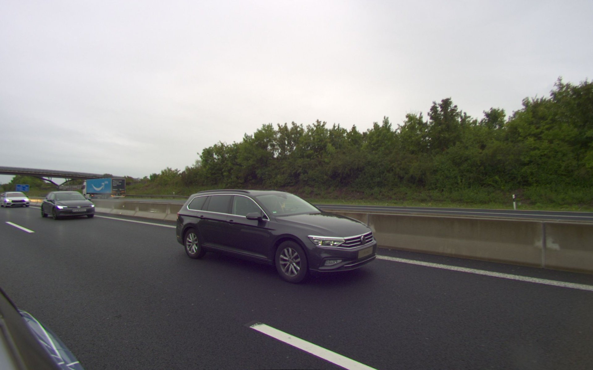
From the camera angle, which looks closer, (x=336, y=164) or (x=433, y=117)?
(x=433, y=117)

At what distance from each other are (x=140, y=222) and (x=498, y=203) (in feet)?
84.7

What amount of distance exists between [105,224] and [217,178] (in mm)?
40317

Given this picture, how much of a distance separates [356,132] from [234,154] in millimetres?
20751

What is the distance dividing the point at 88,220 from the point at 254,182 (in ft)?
102

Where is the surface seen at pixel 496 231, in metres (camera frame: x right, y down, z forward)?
(4.02, 0.90, 6.06)

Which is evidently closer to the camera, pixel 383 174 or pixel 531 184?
pixel 531 184

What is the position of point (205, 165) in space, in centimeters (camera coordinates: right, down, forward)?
(-1562, -323, 5574)

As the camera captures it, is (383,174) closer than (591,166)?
No

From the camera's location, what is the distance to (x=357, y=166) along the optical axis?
34902 mm

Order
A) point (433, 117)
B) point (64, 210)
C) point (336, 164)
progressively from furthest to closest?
1. point (336, 164)
2. point (433, 117)
3. point (64, 210)

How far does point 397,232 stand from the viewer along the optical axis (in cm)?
730

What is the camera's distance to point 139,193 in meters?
69.5

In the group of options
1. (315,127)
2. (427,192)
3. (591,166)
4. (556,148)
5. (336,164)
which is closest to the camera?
(591,166)

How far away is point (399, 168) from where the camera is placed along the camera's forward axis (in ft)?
106

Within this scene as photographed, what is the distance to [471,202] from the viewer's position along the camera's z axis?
85.4 ft

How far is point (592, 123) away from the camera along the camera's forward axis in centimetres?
2457

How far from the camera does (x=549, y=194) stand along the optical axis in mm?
23565

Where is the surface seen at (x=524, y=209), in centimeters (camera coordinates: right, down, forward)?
(1635, 172, 2163)

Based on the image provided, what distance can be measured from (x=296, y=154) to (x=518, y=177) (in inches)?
998

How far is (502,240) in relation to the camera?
5987 millimetres

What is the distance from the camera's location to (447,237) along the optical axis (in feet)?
21.6

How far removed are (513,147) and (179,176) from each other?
2493 inches
